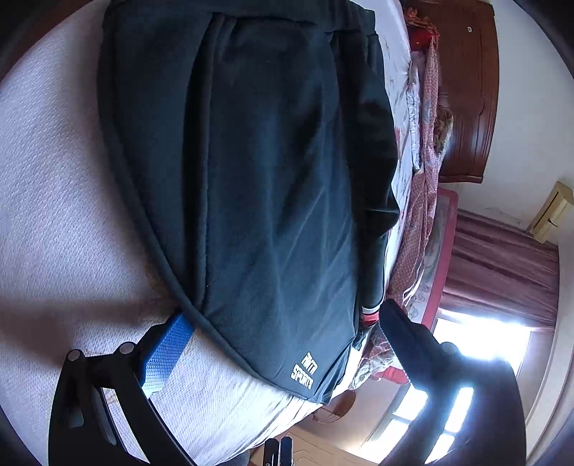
what depth is the spot at pixel <158, 223> at
Approx. 66 mm
what depth is the spot at pixel <224, 258> at
Approx. 94 mm
what depth is the spot at pixel <174, 280> at
Approx. 79 mm
what depth is the spot at pixel <176, 163> at
Approx. 65 mm
what depth is the spot at pixel <251, 373> at
Approx. 159 mm
what depth is the spot at pixel <230, 346> at
Approx. 118 mm
